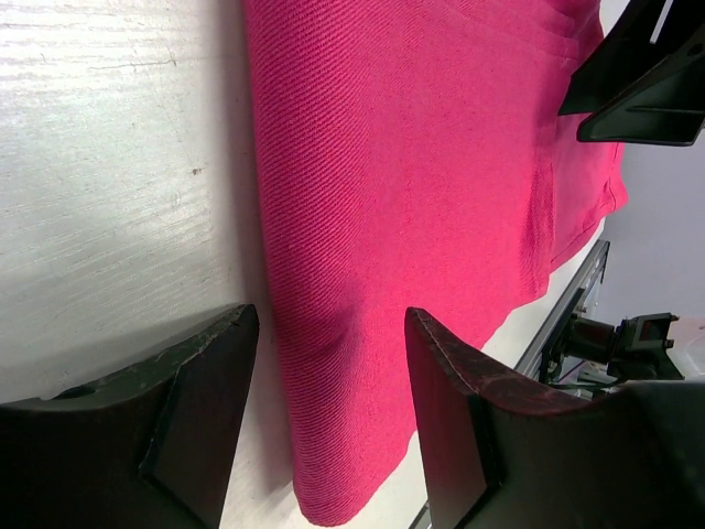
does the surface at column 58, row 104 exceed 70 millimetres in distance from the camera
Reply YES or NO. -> YES
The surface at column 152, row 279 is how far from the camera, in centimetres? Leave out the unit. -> 12.1
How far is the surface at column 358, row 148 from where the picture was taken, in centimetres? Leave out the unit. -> 14.1
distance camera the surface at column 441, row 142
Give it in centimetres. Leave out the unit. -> 20.9
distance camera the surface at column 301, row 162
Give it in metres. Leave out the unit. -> 0.127
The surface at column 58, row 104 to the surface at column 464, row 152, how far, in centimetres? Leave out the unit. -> 18.9
